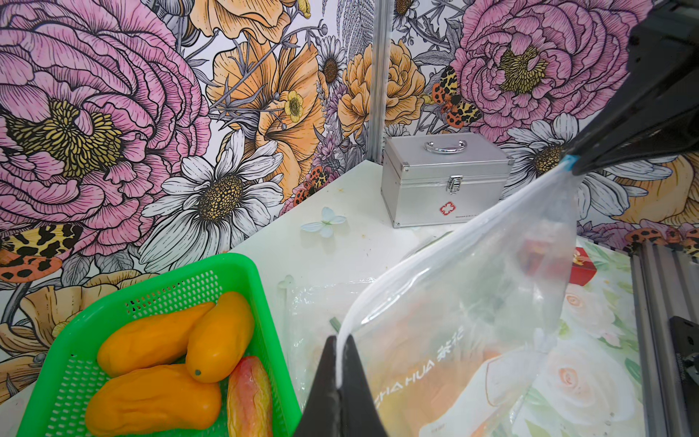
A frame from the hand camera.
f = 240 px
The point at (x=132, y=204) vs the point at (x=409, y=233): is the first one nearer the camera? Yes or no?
Yes.
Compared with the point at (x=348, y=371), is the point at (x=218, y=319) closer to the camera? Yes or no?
No.
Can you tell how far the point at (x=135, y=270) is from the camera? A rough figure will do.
17 inches.
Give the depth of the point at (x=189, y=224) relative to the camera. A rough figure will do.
19 inches.
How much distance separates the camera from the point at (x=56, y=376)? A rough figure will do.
12 inches.
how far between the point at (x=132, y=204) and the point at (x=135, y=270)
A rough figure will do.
5 inches.
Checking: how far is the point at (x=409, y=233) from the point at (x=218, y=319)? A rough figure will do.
17 inches.
